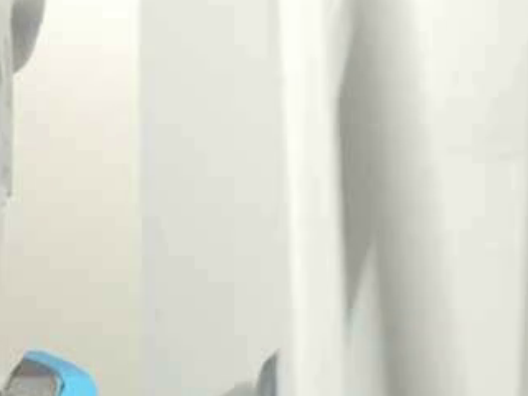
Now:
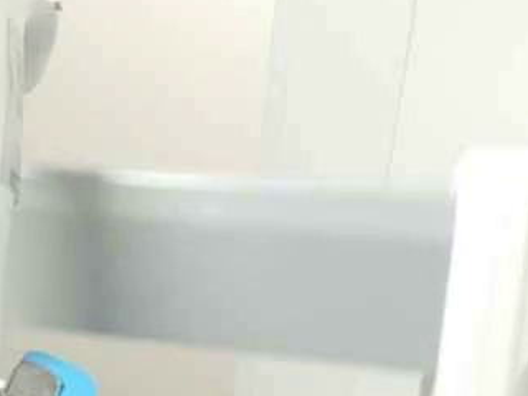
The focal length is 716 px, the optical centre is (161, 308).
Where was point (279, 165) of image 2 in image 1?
[155, 30]
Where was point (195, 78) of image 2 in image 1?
[74, 116]
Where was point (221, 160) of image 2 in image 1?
[105, 185]
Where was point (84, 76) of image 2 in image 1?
out of view
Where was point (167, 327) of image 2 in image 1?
out of view
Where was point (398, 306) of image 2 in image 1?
out of view
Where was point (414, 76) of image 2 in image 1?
out of view
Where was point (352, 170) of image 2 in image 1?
out of view
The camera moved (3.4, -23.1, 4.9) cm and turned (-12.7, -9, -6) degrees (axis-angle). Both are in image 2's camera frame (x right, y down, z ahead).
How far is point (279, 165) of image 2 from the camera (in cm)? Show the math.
Same point in image 1: (155, 30)
Lens distortion: small
Corrected for the turn = (155, 30) rotated by (12.7, 9, 6) degrees = (317, -172)
Disparity in y = -172 − 165 = -337 px
Pixels from centre = -172 − 308 = -480 px
Depth = (focal length × move down − pixels from centre × move ahead) ÷ disparity = (716 × (-23.1) − (-480) × 4.9) ÷ (-337) = (-16539.6 − (-2352)) ÷ (-337) = -14187.6 ÷ (-337) = 42.1 cm
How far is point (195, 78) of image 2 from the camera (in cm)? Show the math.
Same point in image 1: (74, 116)
Lens distortion: small
Corrected for the turn = (74, 116) rotated by (12.7, 9, 6) degrees = (216, -70)
Disparity in y = -70 − 78 = -148 px
Pixels from centre = -70 − 308 = -378 px
Depth = (focal length × move down − pixels from centre × move ahead) ÷ disparity = (716 × (-23.1) − (-378) × 4.9) ÷ (-148) = (-16539.6 − (-1852.2)) ÷ (-148) = -14687.4 ÷ (-148) = 99.2 cm
